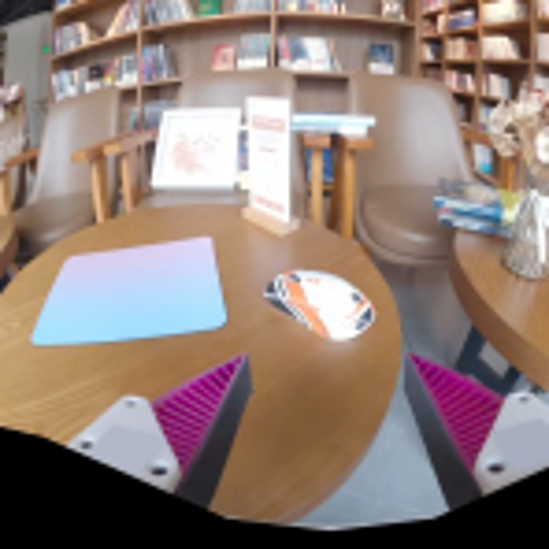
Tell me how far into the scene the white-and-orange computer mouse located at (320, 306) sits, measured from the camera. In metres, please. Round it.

0.33 m.

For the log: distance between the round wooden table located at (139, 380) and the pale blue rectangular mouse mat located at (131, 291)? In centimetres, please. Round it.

15 cm.

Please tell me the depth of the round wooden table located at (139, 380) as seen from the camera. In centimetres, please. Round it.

28 cm.

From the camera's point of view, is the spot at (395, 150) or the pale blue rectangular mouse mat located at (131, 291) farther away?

The spot at (395, 150).

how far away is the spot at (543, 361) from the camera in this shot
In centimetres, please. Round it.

26 cm.

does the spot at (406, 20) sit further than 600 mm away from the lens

Yes.

